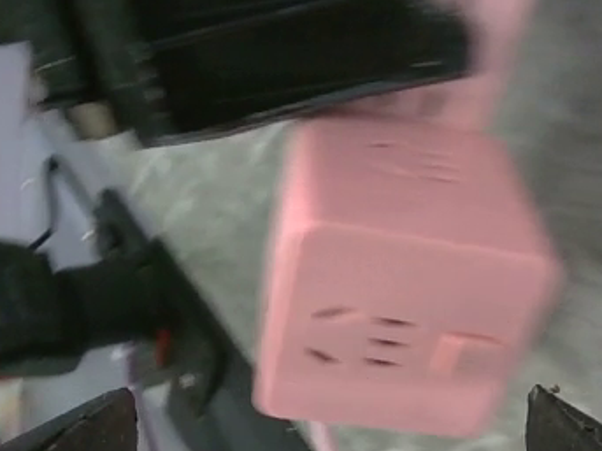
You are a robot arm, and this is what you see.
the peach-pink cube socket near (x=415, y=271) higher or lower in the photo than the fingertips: higher
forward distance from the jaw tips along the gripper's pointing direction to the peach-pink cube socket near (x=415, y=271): 0.020 m
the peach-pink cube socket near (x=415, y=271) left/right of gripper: right
